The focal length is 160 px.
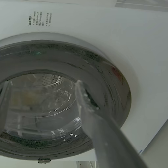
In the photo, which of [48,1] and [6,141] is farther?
[6,141]

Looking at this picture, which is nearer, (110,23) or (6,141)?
(110,23)

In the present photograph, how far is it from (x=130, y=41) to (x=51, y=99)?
11.89 inches

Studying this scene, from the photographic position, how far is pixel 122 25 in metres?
0.40

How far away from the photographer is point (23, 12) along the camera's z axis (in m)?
0.31

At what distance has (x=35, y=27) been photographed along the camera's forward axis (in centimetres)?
33.5

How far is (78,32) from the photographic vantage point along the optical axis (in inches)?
14.70

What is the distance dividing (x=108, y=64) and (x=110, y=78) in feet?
0.16

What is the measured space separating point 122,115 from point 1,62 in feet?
1.25

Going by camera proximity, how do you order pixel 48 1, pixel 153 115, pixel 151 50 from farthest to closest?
pixel 153 115 → pixel 151 50 → pixel 48 1

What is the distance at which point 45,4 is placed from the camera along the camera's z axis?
0.32 m

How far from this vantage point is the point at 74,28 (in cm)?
36.5

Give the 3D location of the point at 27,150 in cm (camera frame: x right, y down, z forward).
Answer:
(-20.7, 25.0, 58.6)

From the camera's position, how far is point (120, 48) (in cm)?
43.7

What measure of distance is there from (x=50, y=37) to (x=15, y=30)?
81mm

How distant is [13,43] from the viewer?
0.29 m

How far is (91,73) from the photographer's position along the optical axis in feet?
1.32

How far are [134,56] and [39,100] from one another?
31.9 centimetres

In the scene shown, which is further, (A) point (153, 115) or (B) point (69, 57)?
(A) point (153, 115)

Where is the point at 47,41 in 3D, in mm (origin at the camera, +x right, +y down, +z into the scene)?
(-70, -84, 313)

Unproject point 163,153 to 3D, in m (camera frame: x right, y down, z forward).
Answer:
(0.310, 0.280, 0.760)

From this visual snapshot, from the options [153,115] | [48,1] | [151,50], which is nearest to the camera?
[48,1]

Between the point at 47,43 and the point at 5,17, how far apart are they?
10.6 centimetres
